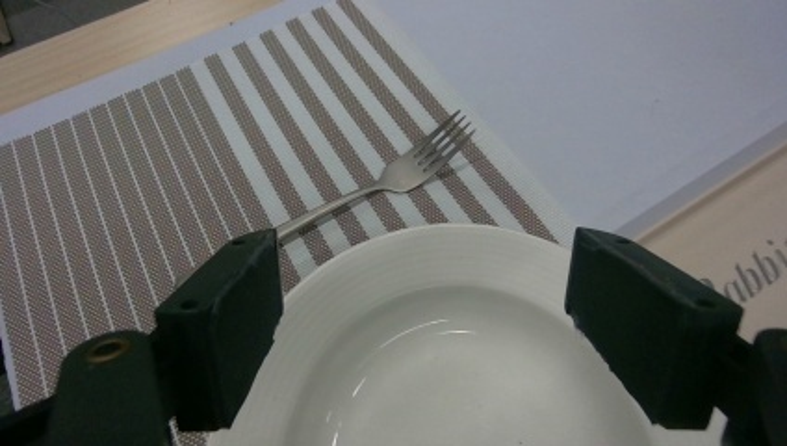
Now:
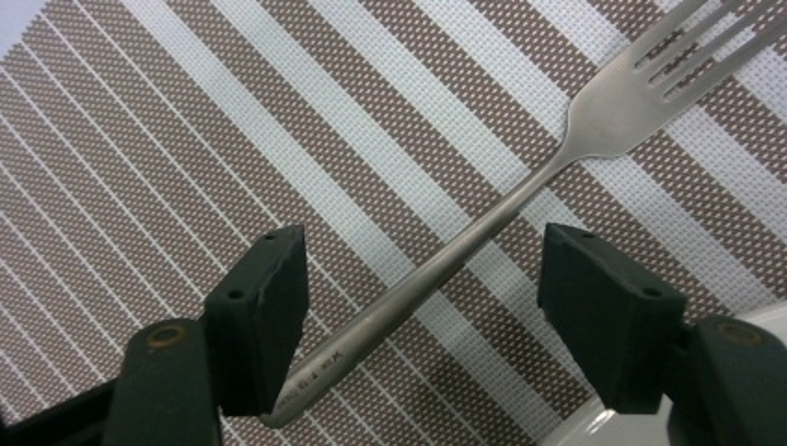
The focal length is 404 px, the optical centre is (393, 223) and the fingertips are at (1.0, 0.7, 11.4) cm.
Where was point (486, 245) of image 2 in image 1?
[330, 220]
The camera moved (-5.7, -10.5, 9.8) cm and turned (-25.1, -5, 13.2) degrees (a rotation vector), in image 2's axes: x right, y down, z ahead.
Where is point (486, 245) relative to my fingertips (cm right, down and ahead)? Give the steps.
In image 1: (330, 220)
Lens distortion: small
With the camera's turn undone = (330, 220) rotated by (25.1, 5, -13.2) degrees = (341, 45)
Disparity in y = 45 - 245 = -200 px
Pixels from centre = 45 - 223 = -178 px
Depth = (focal length * move down - pixels from centre * move ahead) / disparity = (404 * (-10.5) - (-178) * 9.8) / (-200) = (-4242 - (-1744.4)) / (-200) = -2497.6 / (-200) = 12.5 cm
Right of the camera = (x - centre x) * depth / focal length = (486 - 393) * 12.5 / 404 = 2.9 cm
Down from the camera = (y - centre y) * depth / focal length = (245 - 223) * 12.5 / 404 = 0.7 cm
Offset = (right, down, depth) - fingertips = (2.9, 0.7, 12.5) - (1.0, 0.7, 11.4) = (1.9, 0.0, 1.1) cm
Between the fingers? maybe
